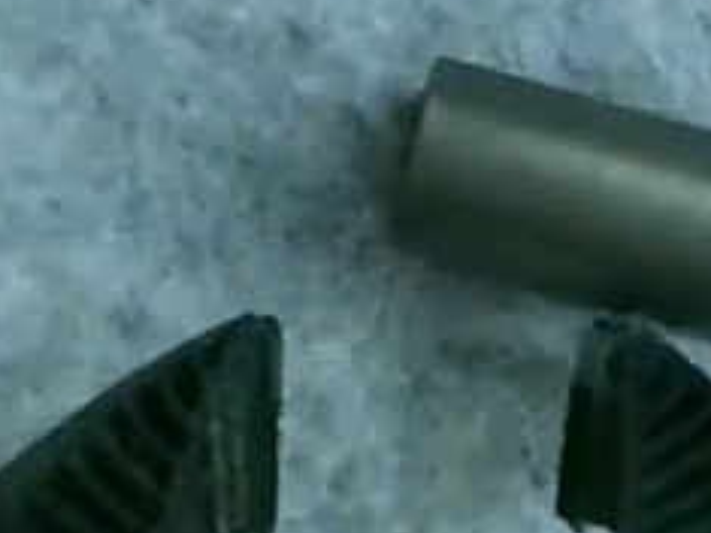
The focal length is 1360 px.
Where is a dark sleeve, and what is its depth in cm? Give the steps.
Pixel: (606, 204)
Edge pixels: (580, 303), (633, 110)
Size in pixels = sqrt((633 - 580)^2 + (303 - 110)^2) = 200 px
Actual size ≈ 1.7 cm
Depth = focal length * actual size / size in pixels = 1360 * 1.7 / 200 = 11.6 cm
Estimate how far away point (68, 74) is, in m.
0.130
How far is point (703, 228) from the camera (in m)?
0.115
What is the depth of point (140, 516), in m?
0.098
